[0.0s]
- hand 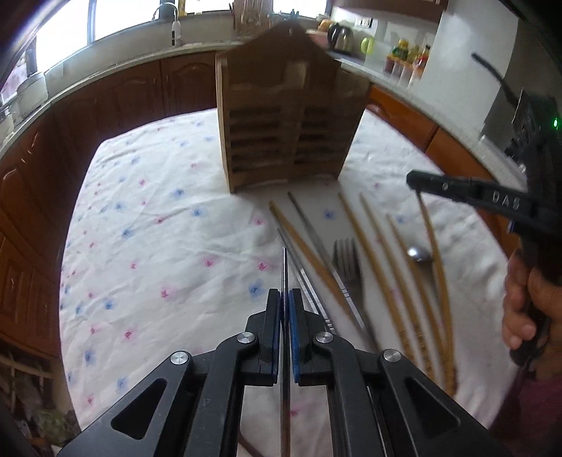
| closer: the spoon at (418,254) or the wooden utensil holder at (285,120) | The wooden utensil holder. |
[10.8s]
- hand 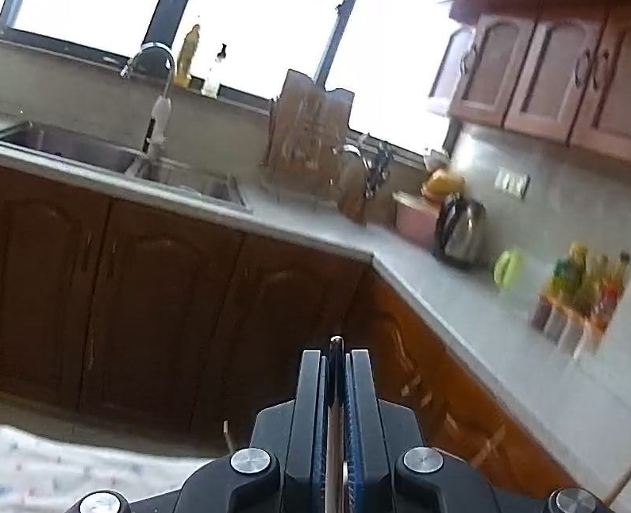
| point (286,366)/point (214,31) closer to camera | Point (286,366). |
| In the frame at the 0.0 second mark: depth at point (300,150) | 19 cm. |
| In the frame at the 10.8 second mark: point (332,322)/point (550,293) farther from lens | Point (332,322). |
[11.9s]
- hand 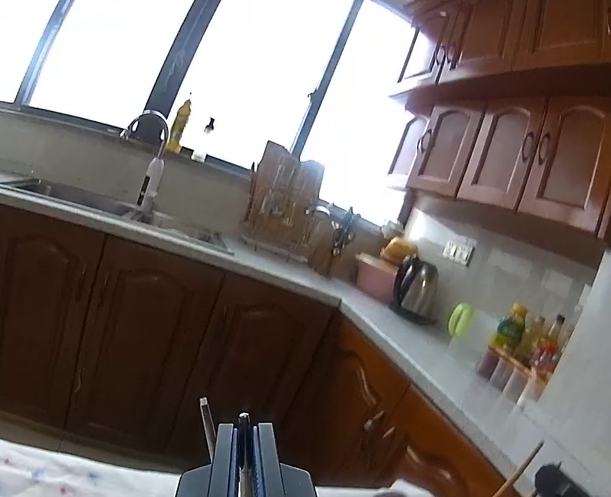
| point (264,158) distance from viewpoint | 155 cm. |
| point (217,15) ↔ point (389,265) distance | 138 cm. |
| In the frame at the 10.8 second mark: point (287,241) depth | 129 cm. |
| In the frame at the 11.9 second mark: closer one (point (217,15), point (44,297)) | Point (44,297). |
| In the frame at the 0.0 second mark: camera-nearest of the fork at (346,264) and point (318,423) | Point (318,423). |
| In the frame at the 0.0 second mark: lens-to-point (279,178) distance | 21 cm. |
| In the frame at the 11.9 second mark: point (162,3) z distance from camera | 154 cm. |
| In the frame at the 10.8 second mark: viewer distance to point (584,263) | 124 cm. |
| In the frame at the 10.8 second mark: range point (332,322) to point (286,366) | 19 cm. |
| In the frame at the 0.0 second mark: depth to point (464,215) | 23 cm. |
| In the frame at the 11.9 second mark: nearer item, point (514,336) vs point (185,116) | Point (514,336). |
